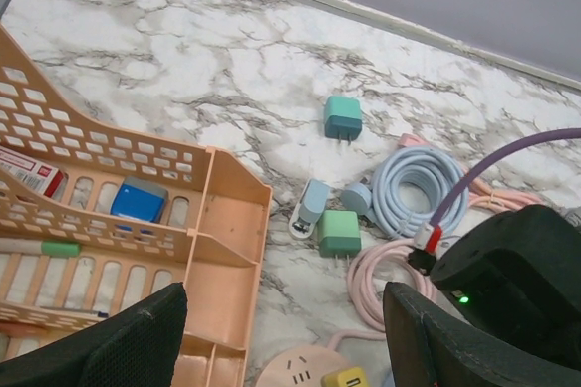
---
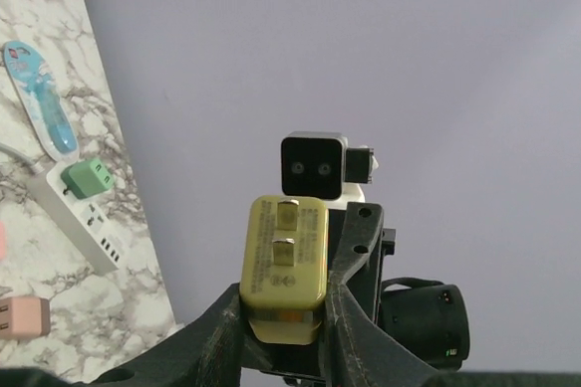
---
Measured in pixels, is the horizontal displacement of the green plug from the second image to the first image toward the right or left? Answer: Right.
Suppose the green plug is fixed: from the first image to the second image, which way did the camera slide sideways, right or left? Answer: Right.
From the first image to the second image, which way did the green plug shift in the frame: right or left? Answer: Left.
